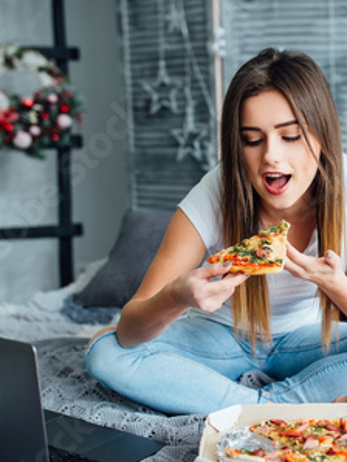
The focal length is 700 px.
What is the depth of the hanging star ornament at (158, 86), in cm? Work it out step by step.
Edge pixels: (159, 60), (159, 112)
Actual size ≈ 26.3 cm
Size in pixels = 112 − 60 = 52 px
Depth = focal length × actual size ÷ size in pixels = 700 × 26.3 ÷ 52 = 354.0 cm
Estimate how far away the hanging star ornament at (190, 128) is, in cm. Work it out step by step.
Edge pixels: (188, 81), (193, 159)
Actual size ≈ 39.5 cm
Size in pixels = √((193 − 188)² + (159 − 81)²) = 78 px
Depth = focal length × actual size ÷ size in pixels = 700 × 39.5 ÷ 78 = 354.5 cm
